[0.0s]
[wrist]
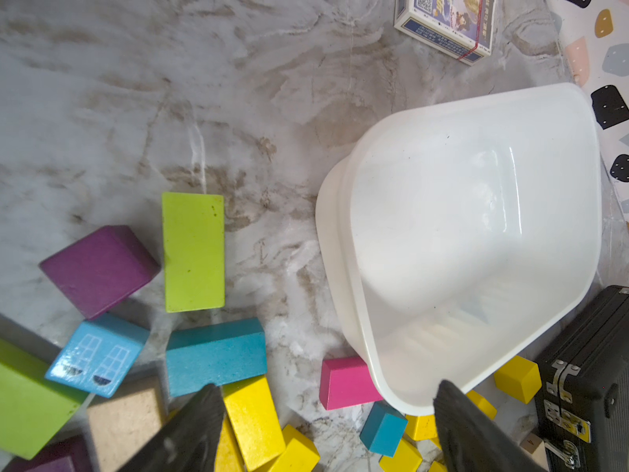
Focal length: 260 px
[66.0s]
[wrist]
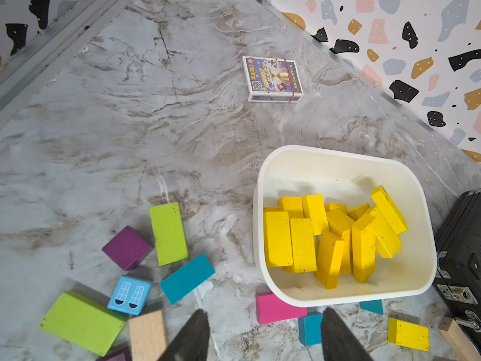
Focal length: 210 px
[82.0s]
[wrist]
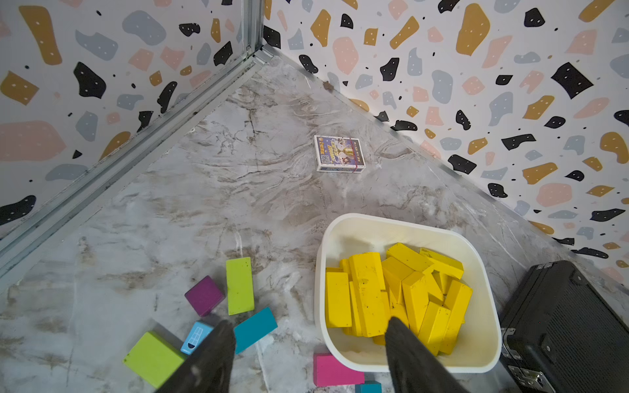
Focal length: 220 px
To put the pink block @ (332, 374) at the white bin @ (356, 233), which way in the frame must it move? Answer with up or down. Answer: up
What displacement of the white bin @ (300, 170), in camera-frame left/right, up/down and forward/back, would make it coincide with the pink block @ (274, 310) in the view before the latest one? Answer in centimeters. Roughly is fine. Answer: left 4; down 16; back 5
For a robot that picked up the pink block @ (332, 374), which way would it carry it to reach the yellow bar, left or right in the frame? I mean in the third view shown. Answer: right
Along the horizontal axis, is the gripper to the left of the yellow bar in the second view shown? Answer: Yes.
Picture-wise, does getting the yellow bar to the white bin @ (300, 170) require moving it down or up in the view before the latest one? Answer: up
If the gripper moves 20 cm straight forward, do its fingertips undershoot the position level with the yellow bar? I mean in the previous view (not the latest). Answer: No.
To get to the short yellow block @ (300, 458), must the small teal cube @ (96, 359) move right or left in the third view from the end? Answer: right
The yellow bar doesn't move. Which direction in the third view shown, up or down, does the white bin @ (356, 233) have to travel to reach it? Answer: down
